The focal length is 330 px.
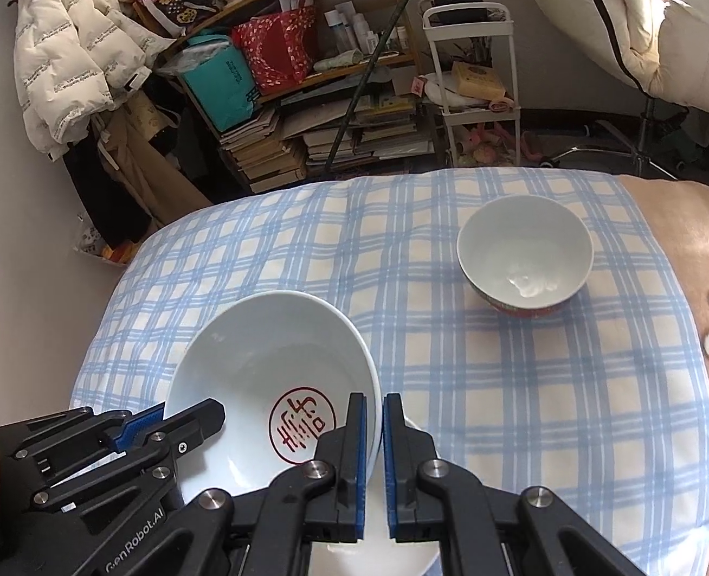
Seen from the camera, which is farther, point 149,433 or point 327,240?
point 327,240

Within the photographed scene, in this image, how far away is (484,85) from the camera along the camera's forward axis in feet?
2.086

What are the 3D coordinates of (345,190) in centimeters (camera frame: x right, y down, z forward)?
(-1.3, -13.0, 43.3)

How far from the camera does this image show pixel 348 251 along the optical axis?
359 mm

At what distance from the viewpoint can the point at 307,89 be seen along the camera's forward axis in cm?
88.2

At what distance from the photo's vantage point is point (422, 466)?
0.074m

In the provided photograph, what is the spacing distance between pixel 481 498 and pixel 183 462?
141 mm

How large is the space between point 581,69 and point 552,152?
385 millimetres

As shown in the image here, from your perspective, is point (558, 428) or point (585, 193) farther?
point (585, 193)

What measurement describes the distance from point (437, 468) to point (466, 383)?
179 millimetres

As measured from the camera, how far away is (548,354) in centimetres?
22.6

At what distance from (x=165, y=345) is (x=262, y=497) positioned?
1.205ft

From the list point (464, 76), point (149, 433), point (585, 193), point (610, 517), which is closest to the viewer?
point (149, 433)

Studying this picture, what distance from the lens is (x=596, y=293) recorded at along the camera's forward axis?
23.3 cm

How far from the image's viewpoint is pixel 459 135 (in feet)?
3.235

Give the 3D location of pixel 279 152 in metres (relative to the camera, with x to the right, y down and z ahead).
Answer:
(-0.247, -0.445, 1.016)

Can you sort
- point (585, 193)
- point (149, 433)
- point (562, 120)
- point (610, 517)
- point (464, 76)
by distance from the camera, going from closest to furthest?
1. point (149, 433)
2. point (610, 517)
3. point (585, 193)
4. point (464, 76)
5. point (562, 120)

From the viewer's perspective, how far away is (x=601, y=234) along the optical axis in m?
0.264

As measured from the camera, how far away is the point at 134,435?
0.122 m

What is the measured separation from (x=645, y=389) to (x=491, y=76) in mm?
790

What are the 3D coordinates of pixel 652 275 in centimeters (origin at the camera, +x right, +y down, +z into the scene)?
(27.4, -1.9, 21.8)

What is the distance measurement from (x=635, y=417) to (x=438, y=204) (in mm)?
285

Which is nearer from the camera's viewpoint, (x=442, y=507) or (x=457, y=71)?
(x=442, y=507)
